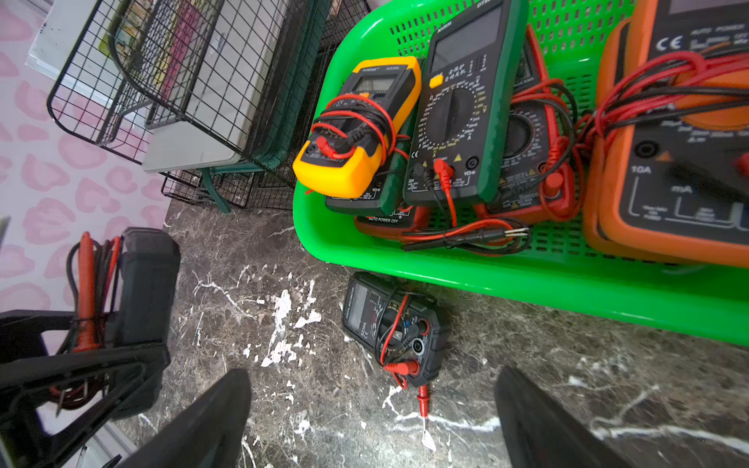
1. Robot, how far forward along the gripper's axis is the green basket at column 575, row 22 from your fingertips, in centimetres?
22.8 centimetres
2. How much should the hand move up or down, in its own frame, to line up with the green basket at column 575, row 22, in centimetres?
up by 14.2 centimetres
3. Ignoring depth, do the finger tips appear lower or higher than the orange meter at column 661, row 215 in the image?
lower
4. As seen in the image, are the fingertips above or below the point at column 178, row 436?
above
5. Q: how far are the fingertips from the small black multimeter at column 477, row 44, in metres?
0.248 metres
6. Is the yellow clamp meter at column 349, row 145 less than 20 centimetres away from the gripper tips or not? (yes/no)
yes
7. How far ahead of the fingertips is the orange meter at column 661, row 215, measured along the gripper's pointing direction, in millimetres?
64 millimetres
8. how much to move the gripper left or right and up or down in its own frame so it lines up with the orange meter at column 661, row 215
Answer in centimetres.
right by 14.9 centimetres and up by 3.6 centimetres
